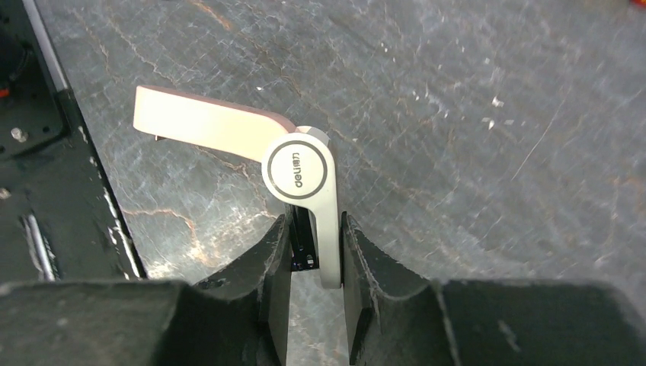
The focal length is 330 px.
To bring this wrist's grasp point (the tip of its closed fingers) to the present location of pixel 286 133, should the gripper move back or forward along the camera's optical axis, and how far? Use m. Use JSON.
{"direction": "back", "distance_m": 0.035}

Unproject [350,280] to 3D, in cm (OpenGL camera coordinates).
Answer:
(0.9, -3.1, -10.5)

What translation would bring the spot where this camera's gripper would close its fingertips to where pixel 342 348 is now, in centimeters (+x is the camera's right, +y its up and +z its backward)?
(1.8, -11.1, -10.5)

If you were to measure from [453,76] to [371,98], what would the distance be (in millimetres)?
85

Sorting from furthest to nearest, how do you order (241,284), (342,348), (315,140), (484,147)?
1. (484,147)
2. (342,348)
3. (315,140)
4. (241,284)

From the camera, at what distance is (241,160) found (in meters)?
0.298

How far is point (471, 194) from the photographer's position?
0.939 feet

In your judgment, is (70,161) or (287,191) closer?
(287,191)

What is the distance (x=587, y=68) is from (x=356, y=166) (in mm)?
253

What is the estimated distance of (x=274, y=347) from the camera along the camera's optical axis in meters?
0.080

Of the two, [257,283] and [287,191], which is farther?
[287,191]

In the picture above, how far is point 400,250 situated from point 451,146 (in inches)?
4.22

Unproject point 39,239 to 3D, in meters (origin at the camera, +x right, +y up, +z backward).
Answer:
(-0.238, -0.046, -0.275)

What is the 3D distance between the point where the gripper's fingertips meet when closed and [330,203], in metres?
0.034

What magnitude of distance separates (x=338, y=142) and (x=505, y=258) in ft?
0.564

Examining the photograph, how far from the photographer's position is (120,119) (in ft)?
1.019

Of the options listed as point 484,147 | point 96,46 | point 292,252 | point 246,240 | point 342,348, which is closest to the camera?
point 292,252

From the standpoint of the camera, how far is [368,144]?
0.986 feet

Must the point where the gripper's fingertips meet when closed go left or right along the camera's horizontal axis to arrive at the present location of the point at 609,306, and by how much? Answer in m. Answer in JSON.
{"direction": "right", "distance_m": 0.030}

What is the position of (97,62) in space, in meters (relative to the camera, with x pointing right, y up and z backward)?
(-0.225, 0.122, -0.329)

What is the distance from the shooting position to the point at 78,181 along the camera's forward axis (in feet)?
0.956

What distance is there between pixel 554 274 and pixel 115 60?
450mm

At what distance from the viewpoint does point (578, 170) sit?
0.956ft

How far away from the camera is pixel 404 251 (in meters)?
0.273

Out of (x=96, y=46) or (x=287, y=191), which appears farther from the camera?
(x=96, y=46)

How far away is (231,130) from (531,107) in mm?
306

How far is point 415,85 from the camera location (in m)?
0.317
